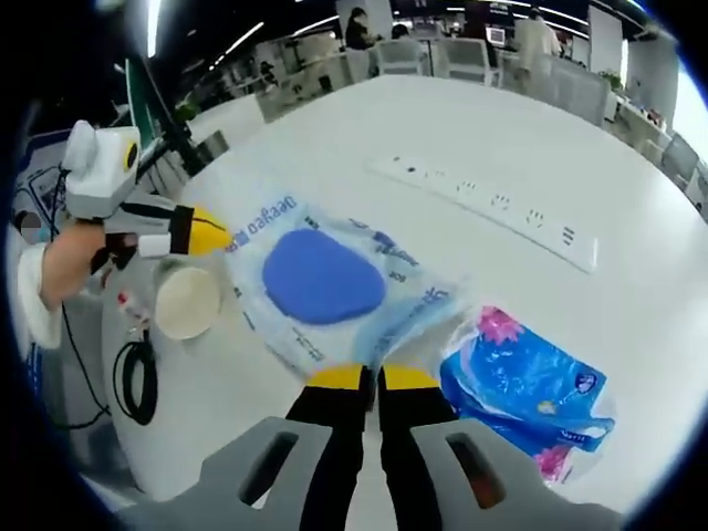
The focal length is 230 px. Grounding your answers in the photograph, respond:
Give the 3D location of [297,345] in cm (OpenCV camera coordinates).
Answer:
(-4.9, 6.0, 15.0)

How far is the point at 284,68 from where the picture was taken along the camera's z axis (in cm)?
307.6

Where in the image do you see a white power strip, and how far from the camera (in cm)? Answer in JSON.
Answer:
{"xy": [488, 206], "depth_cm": 21.1}

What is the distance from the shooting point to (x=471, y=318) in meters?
0.132

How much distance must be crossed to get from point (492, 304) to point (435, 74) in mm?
2949

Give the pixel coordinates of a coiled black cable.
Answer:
(135,383)

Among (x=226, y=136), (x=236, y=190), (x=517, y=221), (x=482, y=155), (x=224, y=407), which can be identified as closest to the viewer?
(x=224, y=407)

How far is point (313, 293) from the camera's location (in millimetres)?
173

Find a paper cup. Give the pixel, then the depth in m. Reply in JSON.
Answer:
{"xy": [188, 301], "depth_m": 0.166}

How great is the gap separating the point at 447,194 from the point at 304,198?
0.166m

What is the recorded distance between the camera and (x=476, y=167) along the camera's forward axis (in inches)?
9.94

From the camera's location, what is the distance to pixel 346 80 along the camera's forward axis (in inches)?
119.05

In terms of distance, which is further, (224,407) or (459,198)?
(459,198)

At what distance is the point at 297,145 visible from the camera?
38.4cm

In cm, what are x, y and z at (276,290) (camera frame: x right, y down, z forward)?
(-7.5, 2.6, 18.1)

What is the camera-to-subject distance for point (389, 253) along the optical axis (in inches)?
7.37

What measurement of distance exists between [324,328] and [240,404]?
10.0 cm

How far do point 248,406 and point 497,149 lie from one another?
0.413m

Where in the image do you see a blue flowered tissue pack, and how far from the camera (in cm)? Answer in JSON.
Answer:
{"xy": [520, 394], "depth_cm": 9.4}

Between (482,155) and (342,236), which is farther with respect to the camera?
(482,155)

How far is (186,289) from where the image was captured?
0.162 m
